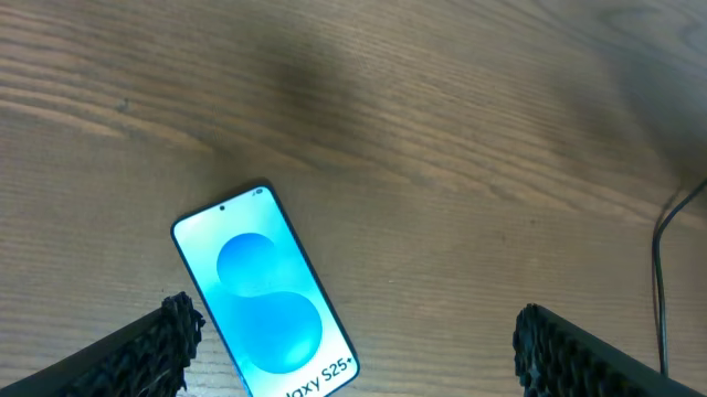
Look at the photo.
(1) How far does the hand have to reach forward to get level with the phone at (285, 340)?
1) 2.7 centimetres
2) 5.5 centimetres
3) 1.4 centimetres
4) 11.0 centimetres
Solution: 4)
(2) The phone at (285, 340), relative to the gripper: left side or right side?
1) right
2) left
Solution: 2)
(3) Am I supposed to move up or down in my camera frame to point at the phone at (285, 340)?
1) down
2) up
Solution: 1)
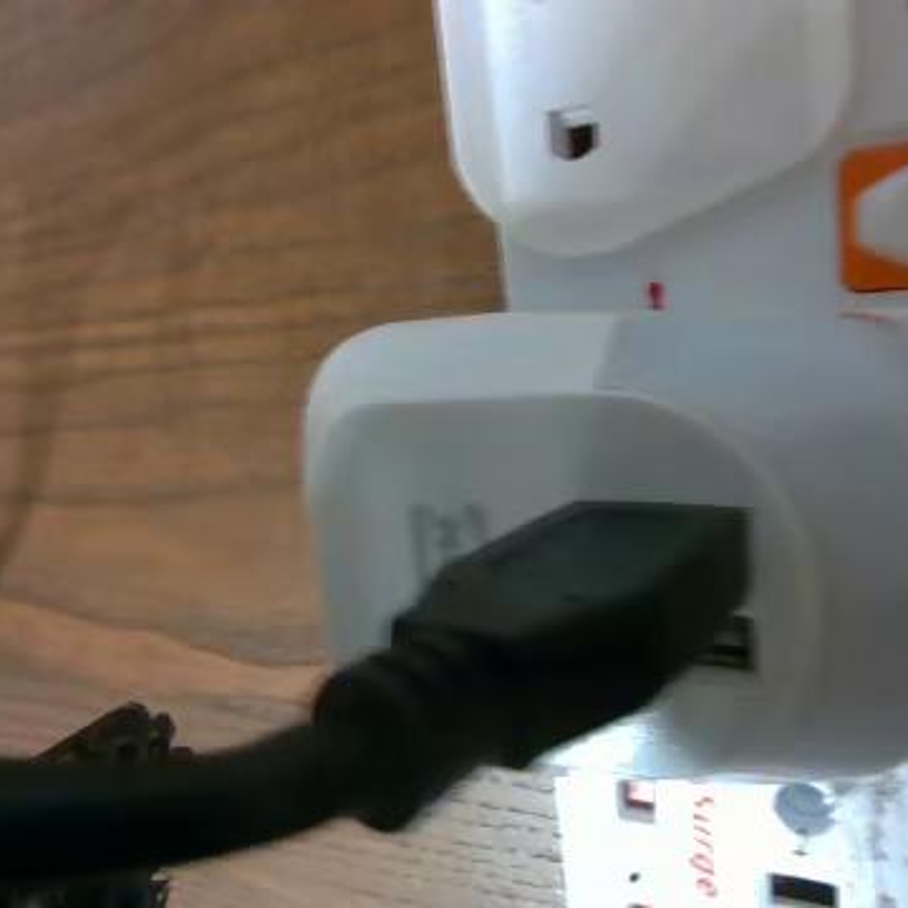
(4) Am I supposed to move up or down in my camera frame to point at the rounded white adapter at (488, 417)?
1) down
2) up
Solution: 2)
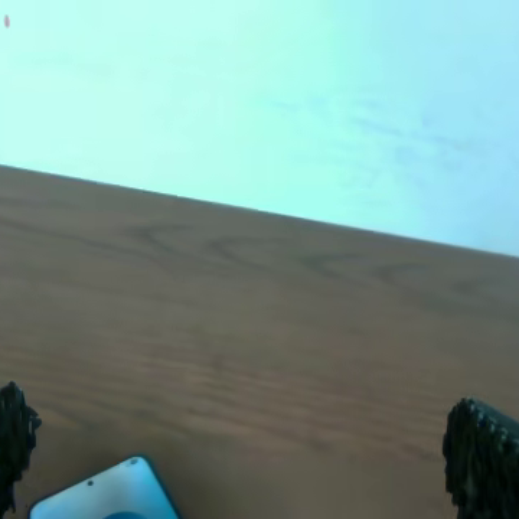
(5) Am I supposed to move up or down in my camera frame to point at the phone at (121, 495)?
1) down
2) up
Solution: 1)
